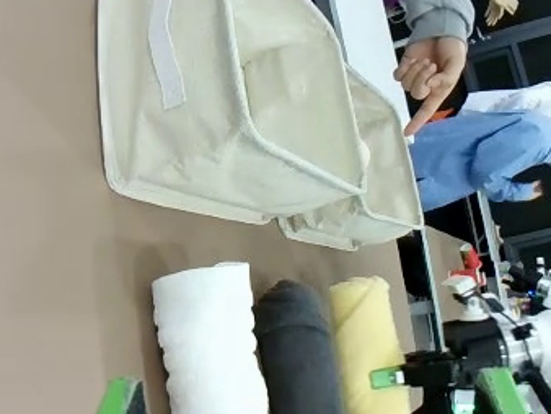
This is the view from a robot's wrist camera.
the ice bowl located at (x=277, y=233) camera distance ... not found
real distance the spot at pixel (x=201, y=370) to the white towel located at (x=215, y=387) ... 17 mm
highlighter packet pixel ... not in the image
